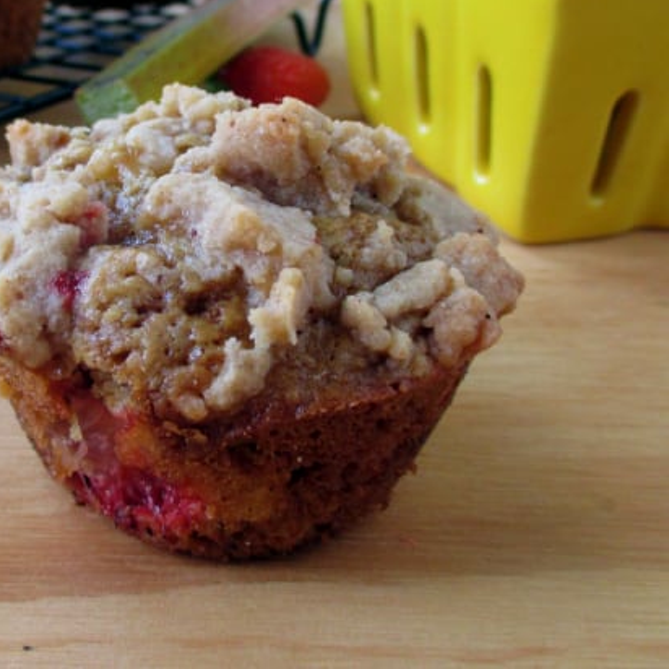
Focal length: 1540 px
Input: What's the range from the camera to the muffin base near (231, 461), in cm? Number only.
Output: 20.6
Input: Please estimate how far the muffin base near (231, 461) lies from the whole strawberry on board near (276, 75). Measure in cm. Number only.
Output: 18.4
Input: So how far away from us is the whole strawberry on board near (276, 75) in this picture, in cm? Number only.
Output: 37.6
Input: How far into the scene is the strawberry rhubarb muffin near (223, 315), counting from the camera, in cm? Number only.
Output: 20.0
